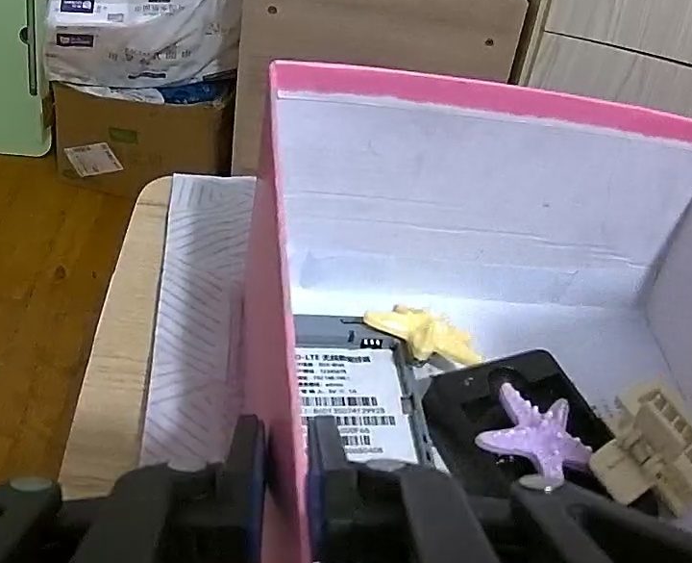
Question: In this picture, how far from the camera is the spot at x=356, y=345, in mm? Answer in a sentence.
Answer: The camera sees the spot at x=356, y=345 at a depth of 289 millimeters.

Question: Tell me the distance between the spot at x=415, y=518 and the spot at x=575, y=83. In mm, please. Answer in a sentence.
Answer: The distance from the spot at x=415, y=518 to the spot at x=575, y=83 is 1149 millimeters.

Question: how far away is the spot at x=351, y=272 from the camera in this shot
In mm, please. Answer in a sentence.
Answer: The spot at x=351, y=272 lies at roughly 312 millimeters from the camera.

